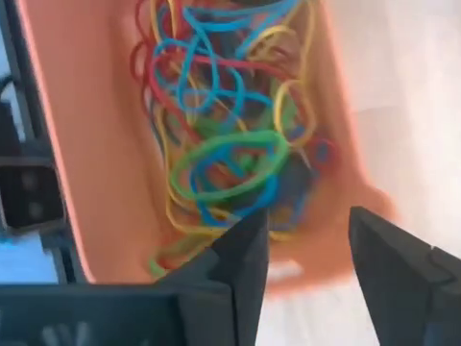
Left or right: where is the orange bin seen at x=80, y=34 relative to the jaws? Left
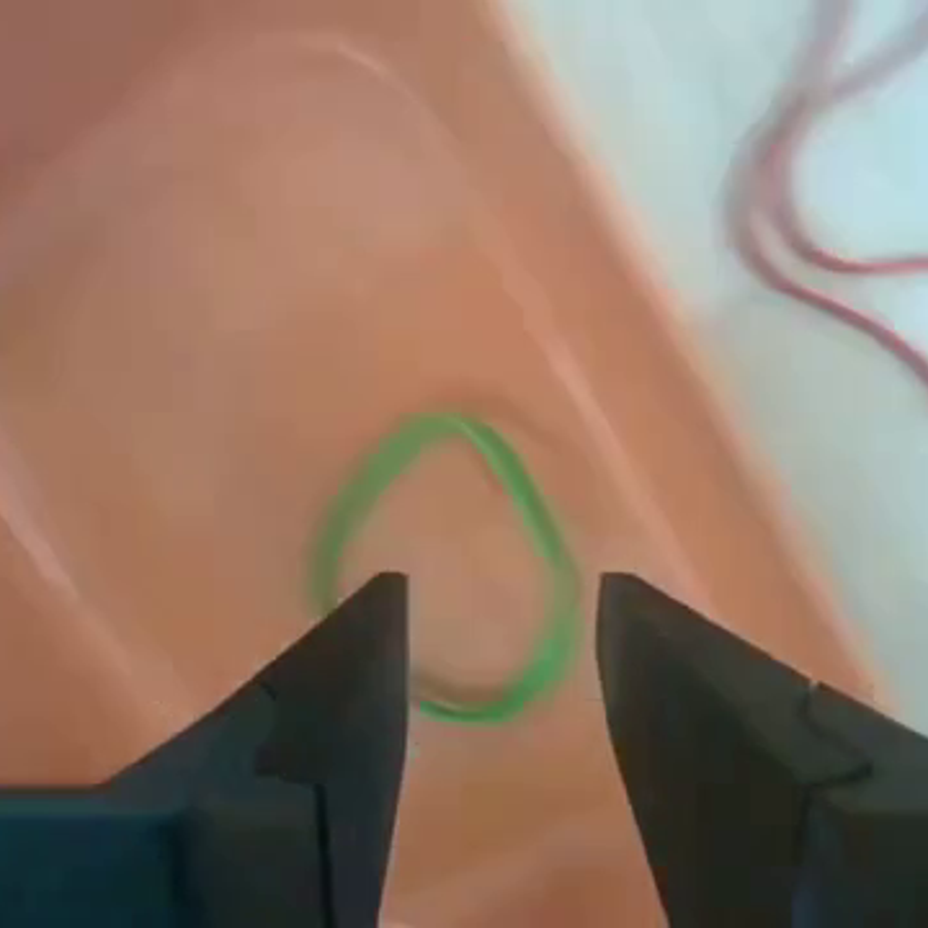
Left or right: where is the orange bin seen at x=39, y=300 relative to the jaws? Left
